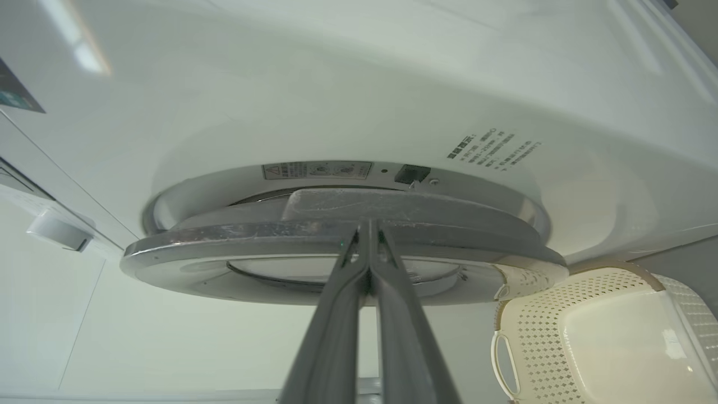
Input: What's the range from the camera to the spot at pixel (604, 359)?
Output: 16.6 inches
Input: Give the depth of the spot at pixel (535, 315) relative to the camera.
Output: 18.8 inches
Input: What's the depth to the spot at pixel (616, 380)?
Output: 15.7 inches
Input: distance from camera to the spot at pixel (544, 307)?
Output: 18.8 inches
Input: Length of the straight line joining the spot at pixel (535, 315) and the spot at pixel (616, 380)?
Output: 5.4 inches
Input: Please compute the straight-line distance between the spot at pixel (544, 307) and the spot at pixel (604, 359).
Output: 4.4 inches
